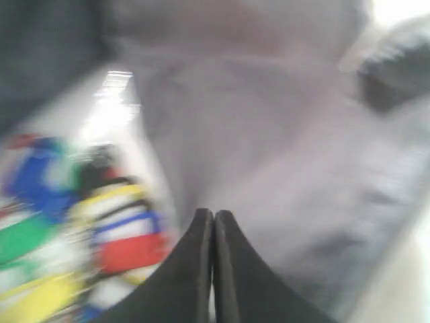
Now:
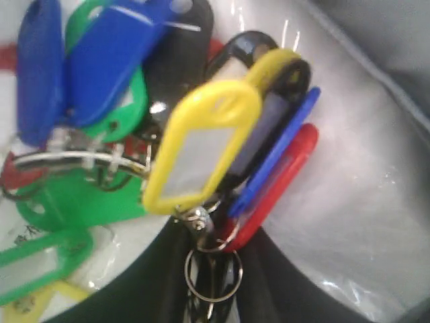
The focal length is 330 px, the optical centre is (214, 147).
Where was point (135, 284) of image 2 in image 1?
on the gripper
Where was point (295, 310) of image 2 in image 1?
on the gripper
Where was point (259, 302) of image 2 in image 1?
on the gripper
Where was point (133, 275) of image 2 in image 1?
on the gripper
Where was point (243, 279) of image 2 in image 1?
on the gripper
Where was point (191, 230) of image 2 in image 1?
moved
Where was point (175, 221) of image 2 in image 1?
on the gripper
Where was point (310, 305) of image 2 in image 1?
on the gripper
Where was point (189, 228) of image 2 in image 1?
moved
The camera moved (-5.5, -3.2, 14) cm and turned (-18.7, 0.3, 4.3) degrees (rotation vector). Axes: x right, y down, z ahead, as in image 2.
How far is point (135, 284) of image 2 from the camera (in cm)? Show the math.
Same point in image 1: it moves with the camera, so can't triangulate
Depth ≈ 7.2 cm
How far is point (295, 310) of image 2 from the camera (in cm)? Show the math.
Same point in image 1: it moves with the camera, so can't triangulate
Depth ≈ 6.3 cm
